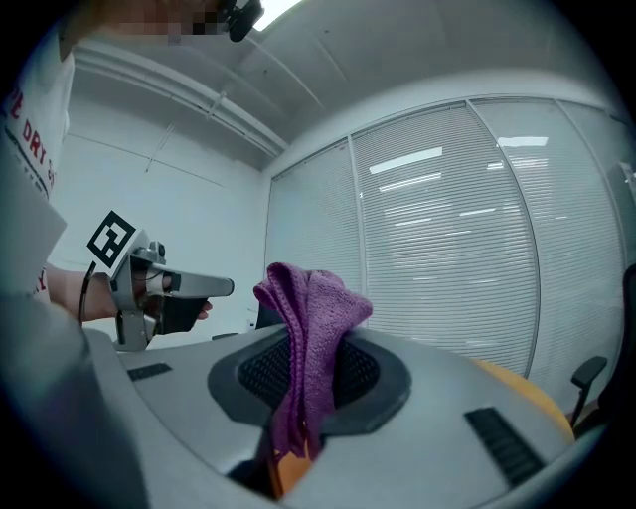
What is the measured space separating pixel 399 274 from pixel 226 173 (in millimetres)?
2135

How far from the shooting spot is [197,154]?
1297 millimetres

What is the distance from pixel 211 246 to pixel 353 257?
1.442 meters

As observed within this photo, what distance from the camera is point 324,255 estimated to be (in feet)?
4.010

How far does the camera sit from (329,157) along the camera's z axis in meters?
1.358

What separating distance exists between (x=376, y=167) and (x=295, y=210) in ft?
2.800

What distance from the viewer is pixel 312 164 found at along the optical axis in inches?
57.99

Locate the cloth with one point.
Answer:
(305, 349)

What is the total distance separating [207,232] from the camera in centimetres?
139.4

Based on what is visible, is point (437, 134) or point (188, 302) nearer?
point (188, 302)

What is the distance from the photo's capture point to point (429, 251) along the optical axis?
0.769 metres

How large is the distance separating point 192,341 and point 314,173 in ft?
7.003

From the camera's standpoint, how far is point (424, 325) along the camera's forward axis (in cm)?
71.5

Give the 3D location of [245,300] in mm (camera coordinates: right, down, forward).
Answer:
(-837, 575, 1633)

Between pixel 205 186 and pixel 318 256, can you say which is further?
pixel 205 186

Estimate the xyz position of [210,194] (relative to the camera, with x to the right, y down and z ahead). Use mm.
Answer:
(-1208, -655, 1433)

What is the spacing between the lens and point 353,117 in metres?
1.245

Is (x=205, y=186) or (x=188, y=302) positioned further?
(x=205, y=186)
